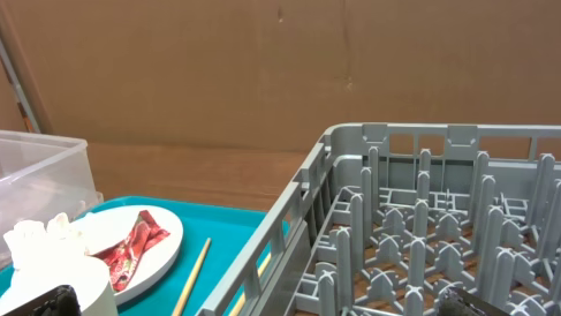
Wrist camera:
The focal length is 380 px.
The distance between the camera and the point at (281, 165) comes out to 0.628 m.
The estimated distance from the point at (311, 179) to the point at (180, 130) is 0.465 m.
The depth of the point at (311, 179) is 0.375 m.
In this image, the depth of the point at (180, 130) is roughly 0.766 m.
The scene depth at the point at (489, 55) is 0.511 m.
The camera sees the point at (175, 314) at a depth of 0.331 m.
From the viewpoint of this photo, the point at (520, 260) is 0.320 m away.
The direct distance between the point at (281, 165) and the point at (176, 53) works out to 0.291 m.
